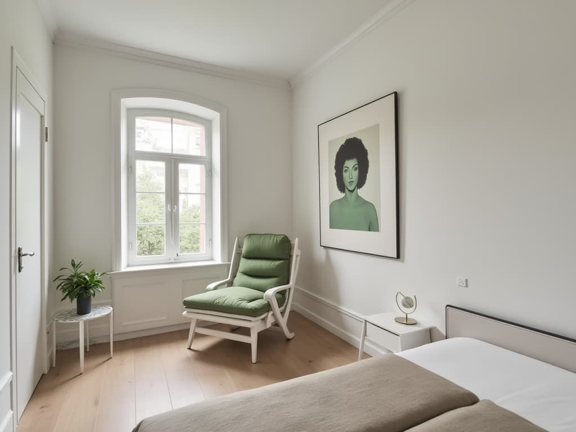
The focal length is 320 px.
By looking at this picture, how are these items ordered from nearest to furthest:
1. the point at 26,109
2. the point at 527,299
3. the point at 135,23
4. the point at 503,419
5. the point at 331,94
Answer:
the point at 503,419 < the point at 527,299 < the point at 26,109 < the point at 135,23 < the point at 331,94

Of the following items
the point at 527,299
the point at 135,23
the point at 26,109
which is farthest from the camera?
the point at 135,23

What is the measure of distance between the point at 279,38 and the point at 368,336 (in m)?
2.73

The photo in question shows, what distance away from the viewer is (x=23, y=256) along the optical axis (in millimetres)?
2055

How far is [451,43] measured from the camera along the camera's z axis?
2.10m

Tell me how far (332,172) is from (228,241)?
56.1 inches

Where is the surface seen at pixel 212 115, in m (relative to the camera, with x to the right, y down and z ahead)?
(-0.88, -1.18, 3.76)

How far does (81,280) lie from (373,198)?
8.32 ft

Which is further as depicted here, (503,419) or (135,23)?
(135,23)

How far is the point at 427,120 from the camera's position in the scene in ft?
7.51

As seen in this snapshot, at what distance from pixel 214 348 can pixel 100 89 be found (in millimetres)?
2713

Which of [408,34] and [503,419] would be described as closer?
[503,419]

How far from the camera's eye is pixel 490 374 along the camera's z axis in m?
1.45

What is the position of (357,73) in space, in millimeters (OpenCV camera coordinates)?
(639, -1307, 2961)

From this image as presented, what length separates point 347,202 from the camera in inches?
120

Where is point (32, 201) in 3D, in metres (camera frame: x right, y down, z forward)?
(-1.82, -0.10, 2.29)

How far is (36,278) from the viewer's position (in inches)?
93.7

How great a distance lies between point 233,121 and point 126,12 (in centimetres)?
145

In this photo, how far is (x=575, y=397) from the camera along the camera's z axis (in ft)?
4.08

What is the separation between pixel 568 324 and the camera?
156 cm

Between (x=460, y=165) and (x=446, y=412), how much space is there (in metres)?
1.46

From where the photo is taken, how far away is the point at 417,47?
235 centimetres

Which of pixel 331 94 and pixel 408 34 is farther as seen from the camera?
pixel 331 94
